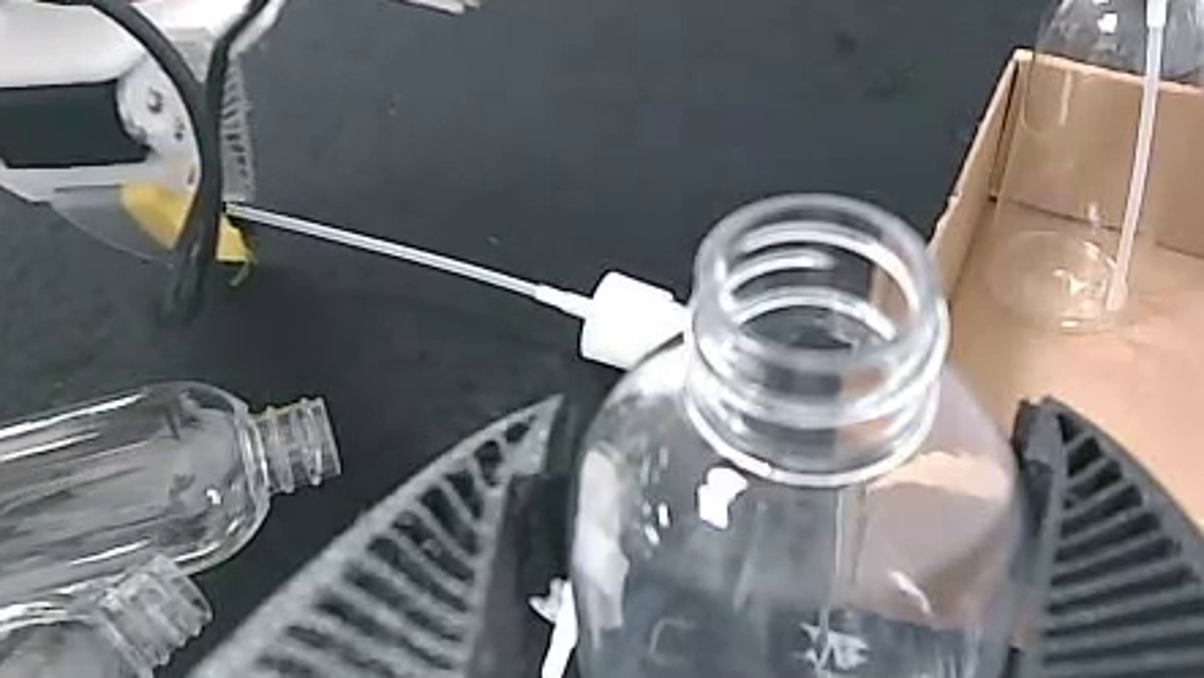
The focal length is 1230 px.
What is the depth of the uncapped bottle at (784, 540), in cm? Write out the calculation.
True span ~ 4.0 cm
Opposite edges: (573, 540), (1017, 540)
Span in the image = 1017 - 573 = 444 px
Depth = focal length * true span / span in the image = 1230 * 4.0 / 444 = 11.1 cm
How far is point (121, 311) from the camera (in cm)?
33.2
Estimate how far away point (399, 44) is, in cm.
43.4
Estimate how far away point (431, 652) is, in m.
0.094
